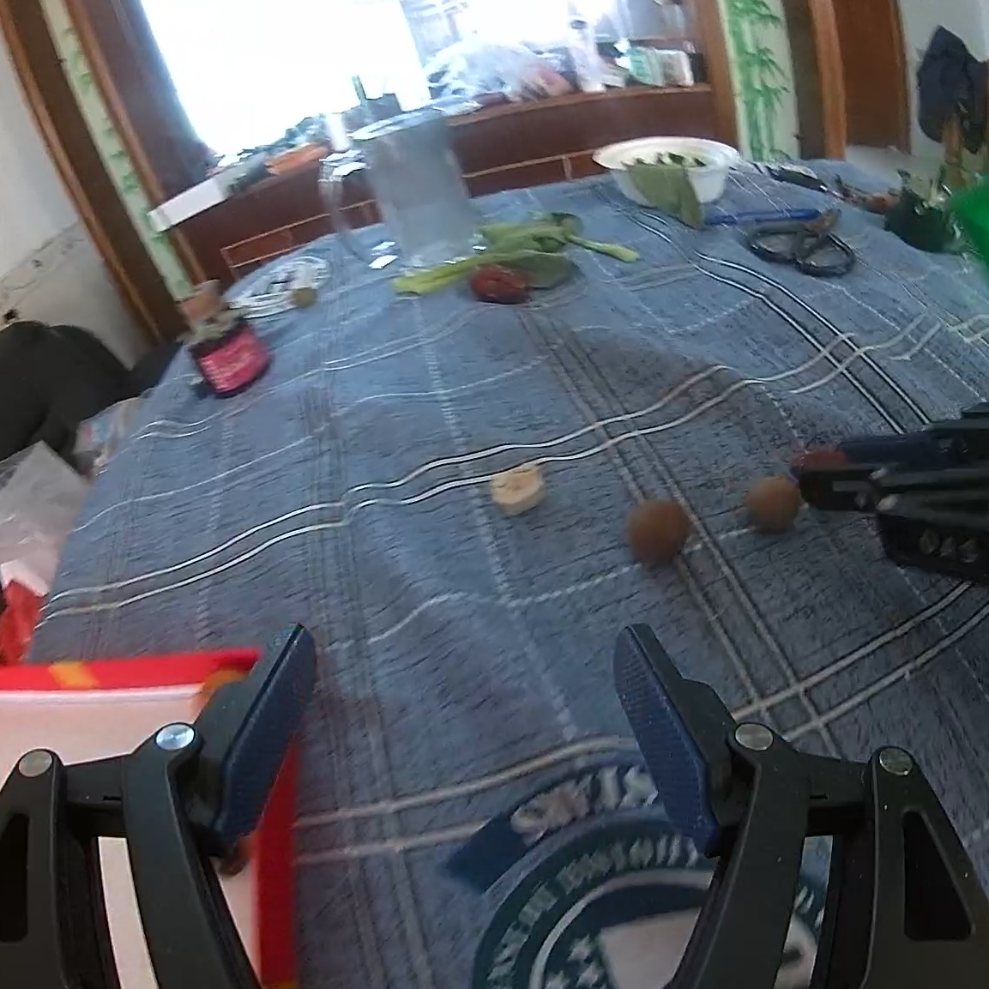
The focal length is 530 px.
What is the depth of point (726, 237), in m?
0.368
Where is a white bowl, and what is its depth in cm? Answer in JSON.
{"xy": [710, 180], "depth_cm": 39.9}
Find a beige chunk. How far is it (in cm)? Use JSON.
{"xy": [515, 490], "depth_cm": 22.7}
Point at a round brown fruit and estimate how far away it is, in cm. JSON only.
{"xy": [658, 525], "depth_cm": 18.7}
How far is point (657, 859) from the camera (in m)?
0.112
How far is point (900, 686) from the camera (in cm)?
12.7
